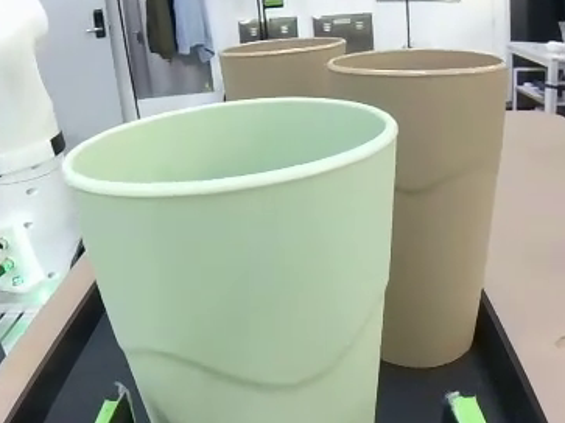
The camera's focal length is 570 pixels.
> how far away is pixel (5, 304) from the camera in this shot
66.6 centimetres.
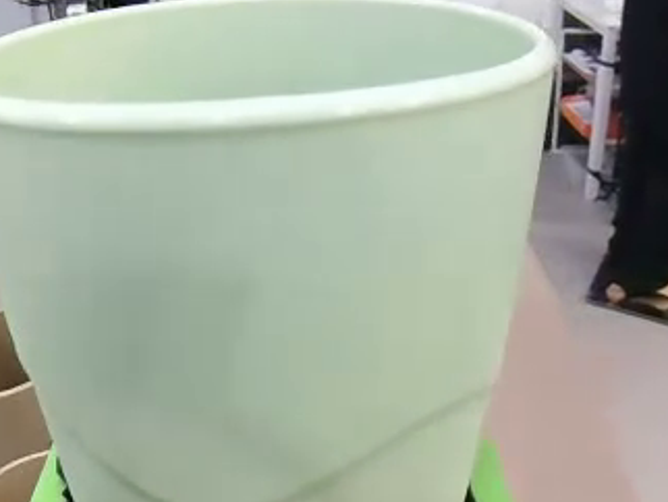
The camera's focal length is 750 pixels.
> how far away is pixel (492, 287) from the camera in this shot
8.4 centimetres.
